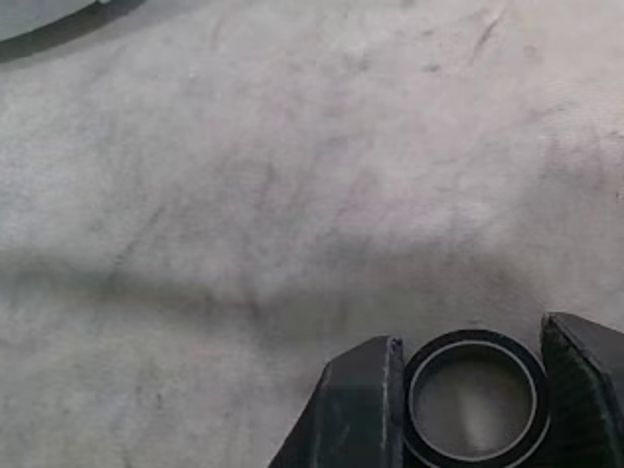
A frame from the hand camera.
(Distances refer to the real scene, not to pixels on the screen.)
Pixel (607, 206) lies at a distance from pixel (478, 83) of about 3.2 centimeters.
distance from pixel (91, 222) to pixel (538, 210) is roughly 7.1 centimeters
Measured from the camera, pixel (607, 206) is 11.7 centimeters away.
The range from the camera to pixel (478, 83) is 13.5 centimeters.
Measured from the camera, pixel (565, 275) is 11.2 centimeters away.
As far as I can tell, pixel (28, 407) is 11.5 centimeters from the camera.
